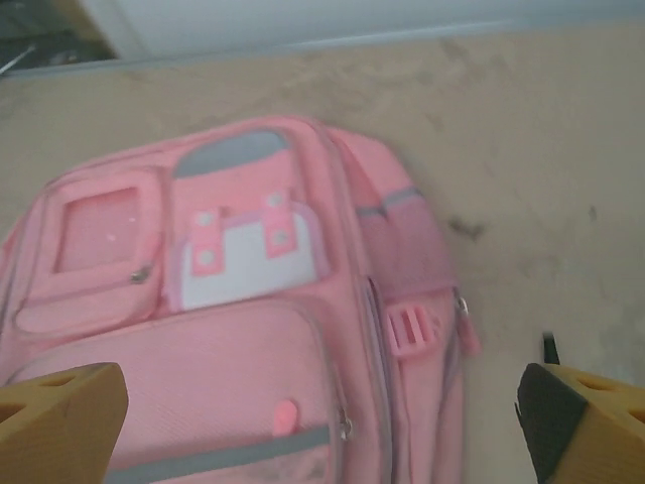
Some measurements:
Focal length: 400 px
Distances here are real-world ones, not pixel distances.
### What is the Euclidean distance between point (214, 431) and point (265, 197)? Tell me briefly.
Going straight from point (214, 431) to point (265, 197) covers 6.7 in.

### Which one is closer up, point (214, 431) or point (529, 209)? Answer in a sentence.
Of point (529, 209) and point (214, 431), the one nearer the lens is point (214, 431).

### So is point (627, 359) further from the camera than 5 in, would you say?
yep

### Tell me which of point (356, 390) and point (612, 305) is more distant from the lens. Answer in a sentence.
Comparing point (612, 305) and point (356, 390), the more distant object is point (612, 305).

